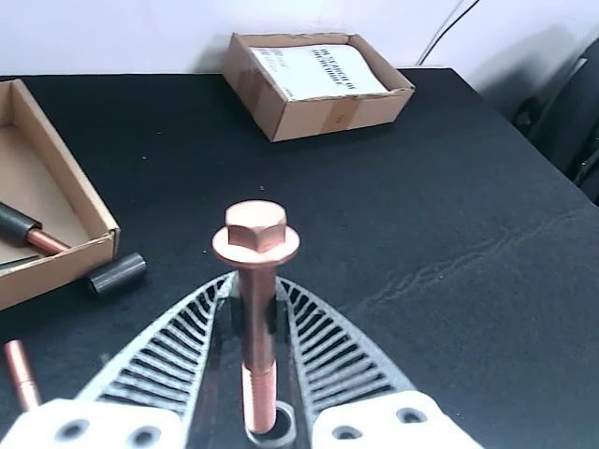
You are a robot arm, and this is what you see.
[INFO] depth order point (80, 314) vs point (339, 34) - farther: point (339, 34)
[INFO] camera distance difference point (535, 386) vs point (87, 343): 6.4 cm
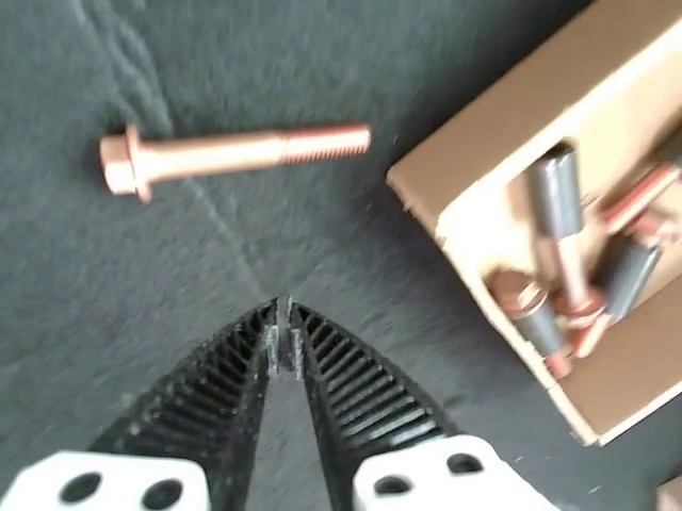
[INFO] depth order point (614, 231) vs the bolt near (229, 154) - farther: point (614, 231)
